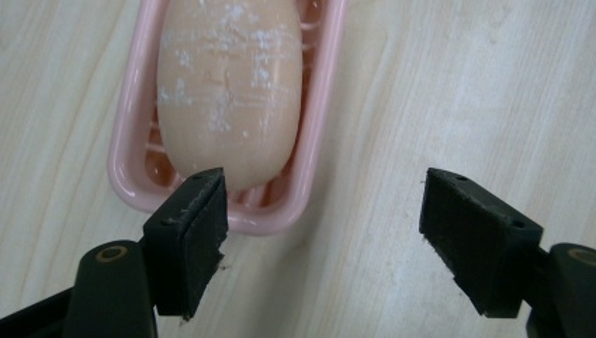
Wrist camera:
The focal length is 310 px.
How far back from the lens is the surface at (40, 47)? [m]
0.160 m
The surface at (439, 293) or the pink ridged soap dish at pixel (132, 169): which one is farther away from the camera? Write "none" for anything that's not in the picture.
the surface at (439, 293)
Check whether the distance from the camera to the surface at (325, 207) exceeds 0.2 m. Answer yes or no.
no
